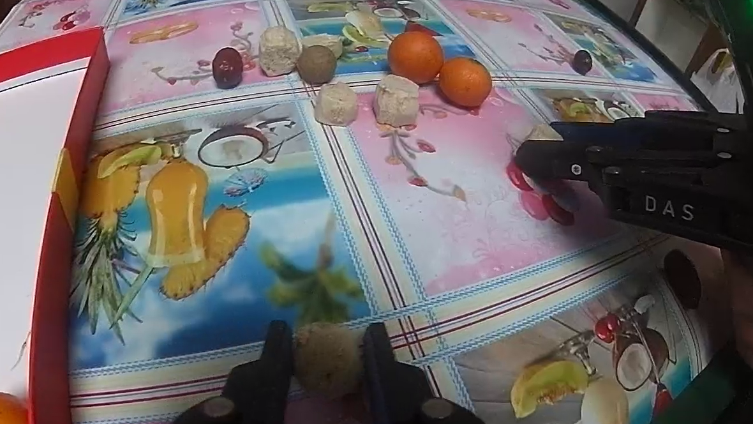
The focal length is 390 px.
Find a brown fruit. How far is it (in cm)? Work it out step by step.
Location: (328, 359)
Edges: (327, 398), (329, 322)
Span in pixels = √((329 − 327)² + (398 − 322)²) = 76 px
Physical span ≈ 2.4 cm
Distance from the camera = focal length × physical span / span in pixels = 390 × 2.4 / 76 = 12.3 cm
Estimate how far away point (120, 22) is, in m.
0.272
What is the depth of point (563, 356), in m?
0.129
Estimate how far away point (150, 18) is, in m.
0.273
